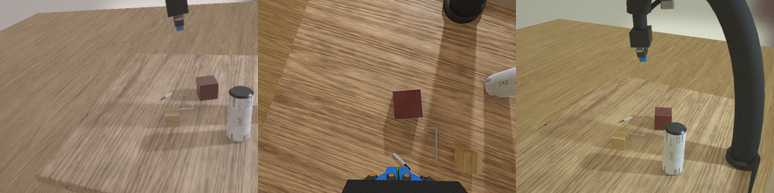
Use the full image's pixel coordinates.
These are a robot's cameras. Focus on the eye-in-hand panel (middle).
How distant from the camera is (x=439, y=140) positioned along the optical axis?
361mm

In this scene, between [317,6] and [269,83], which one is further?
[269,83]

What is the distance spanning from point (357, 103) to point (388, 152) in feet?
0.441

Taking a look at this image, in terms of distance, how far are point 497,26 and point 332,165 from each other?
1.631ft

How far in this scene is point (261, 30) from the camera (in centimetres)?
136.8

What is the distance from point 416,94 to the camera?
0.315 metres

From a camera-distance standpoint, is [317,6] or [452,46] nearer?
[452,46]

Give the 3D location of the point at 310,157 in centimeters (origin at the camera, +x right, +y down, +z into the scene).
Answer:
(-17.8, 14.2, 37.4)

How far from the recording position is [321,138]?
0.376m

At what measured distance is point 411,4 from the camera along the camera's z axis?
0.383 metres

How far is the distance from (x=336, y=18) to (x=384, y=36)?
126 millimetres

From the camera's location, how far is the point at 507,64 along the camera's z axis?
1.190 feet

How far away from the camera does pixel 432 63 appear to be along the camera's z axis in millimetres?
372

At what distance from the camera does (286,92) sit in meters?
0.387

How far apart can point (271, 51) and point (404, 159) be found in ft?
4.939

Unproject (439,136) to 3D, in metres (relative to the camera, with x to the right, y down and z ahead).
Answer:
(0.118, 0.090, 0.361)

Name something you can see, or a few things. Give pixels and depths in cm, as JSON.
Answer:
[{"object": "hex key", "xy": [436, 140], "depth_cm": 35.8}, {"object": "block", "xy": [468, 160], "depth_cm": 31.8}, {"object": "cube", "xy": [407, 104], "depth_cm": 31.5}, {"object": "plug", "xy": [400, 160], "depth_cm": 35.6}]

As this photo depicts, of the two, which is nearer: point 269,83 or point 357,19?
point 357,19
